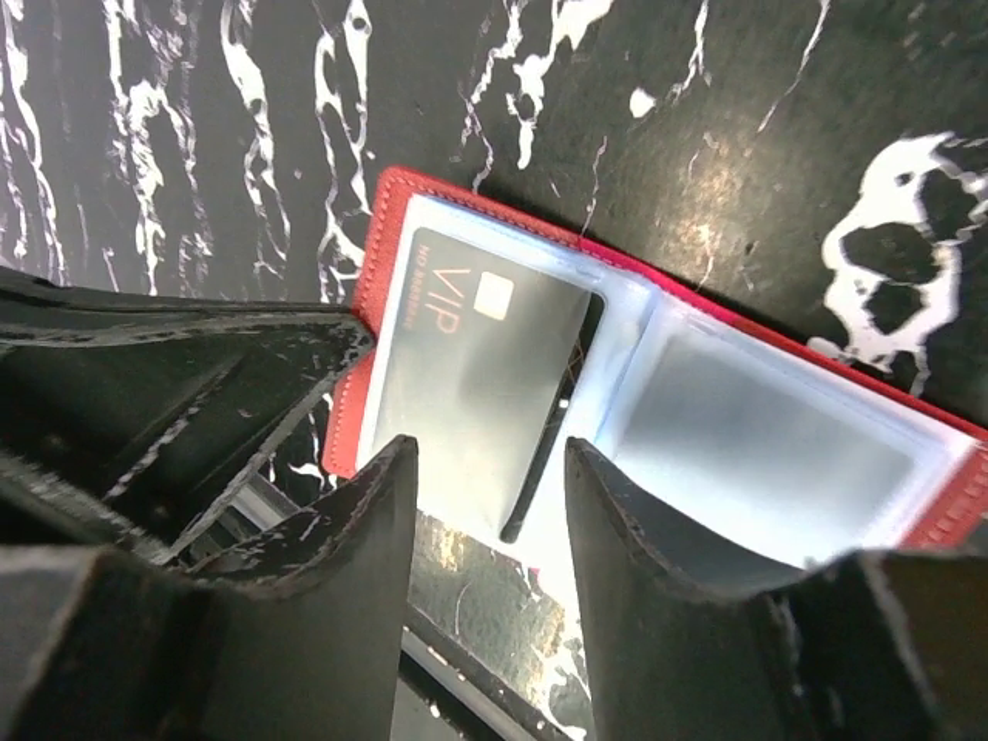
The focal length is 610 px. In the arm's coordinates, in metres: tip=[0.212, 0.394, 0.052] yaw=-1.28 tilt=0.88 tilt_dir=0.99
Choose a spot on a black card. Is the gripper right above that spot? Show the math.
Black card: at (491, 331)
Going straight down, the gripper lands at: (541, 433)
Error right in the picture: about -0.011 m
Error up in the picture: about 0.028 m
Picture right, in the arm's axes = (cos(yaw), sin(yaw)) = (cos(-1.28), sin(-1.28)) = (0.287, -0.958)
Picture up, in the arm's axes = (-sin(yaw), cos(yaw)) = (0.958, 0.287)
Move = error right * picture right + error up * picture up = -0.011 * (0.287, -0.958) + 0.028 * (0.958, 0.287) = (0.024, 0.019) m
New position = tip + move = (0.212, 0.394) + (0.024, 0.019) = (0.236, 0.413) m
Distance to move = sqrt(0.024^2 + 0.019^2) = 0.031 m
Lined up (within 0.02 m)? 0.031 >= 0.02, so no
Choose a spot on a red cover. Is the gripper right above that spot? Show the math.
Red cover: at (954, 510)
Going straight down, the gripper lands at: (541, 433)
Error right in the picture: about 0.092 m
Error up in the picture: about 0.000 m
Picture right, in the arm's axes = (cos(yaw), sin(yaw)) = (cos(-1.28), sin(-1.28)) = (0.287, -0.958)
Picture up, in the arm's axes = (-sin(yaw), cos(yaw)) = (0.958, 0.287)
Move = error right * picture right + error up * picture up = 0.092 * (0.287, -0.958) + 0.000 * (0.958, 0.287) = (0.026, -0.088) m
New position = tip + move = (0.212, 0.394) + (0.026, -0.088) = (0.238, 0.306) m
Distance to move = sqrt(0.026^2 + (-0.088)^2) = 0.092 m
Lined up (within 0.02 m)? 0.092 >= 0.02, so no
